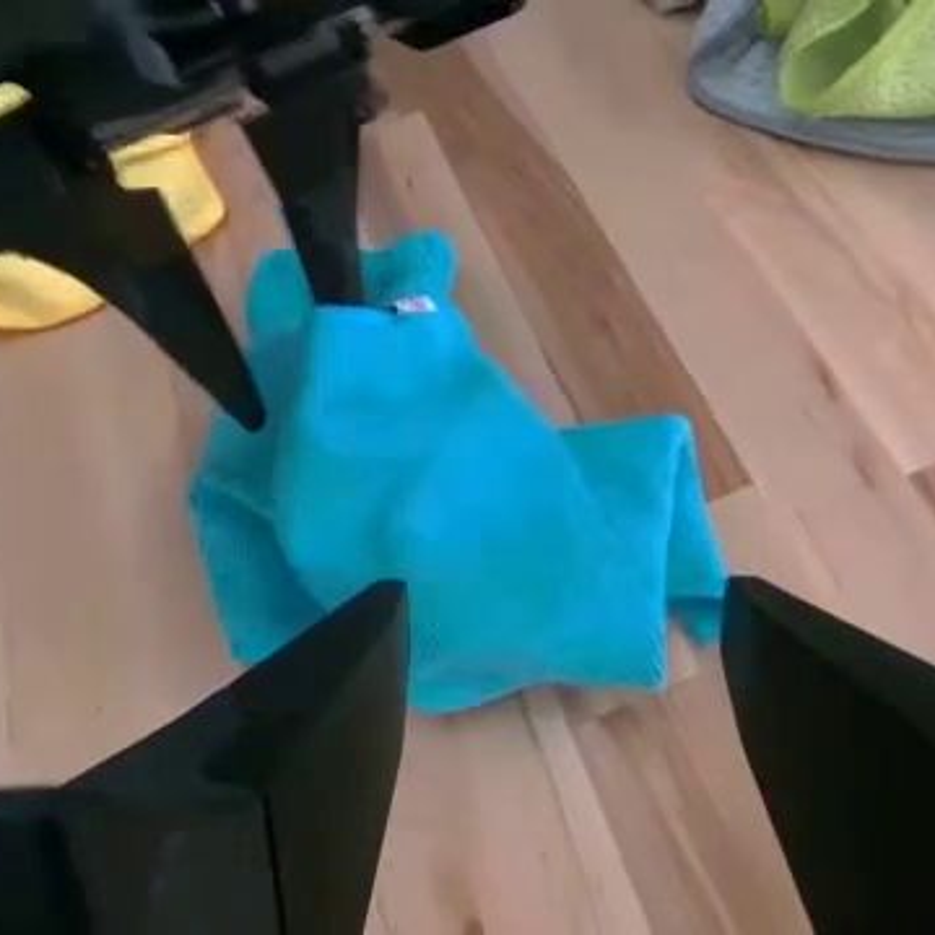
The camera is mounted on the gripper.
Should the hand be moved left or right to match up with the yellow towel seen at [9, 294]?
left
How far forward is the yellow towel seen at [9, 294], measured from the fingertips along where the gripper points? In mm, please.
278
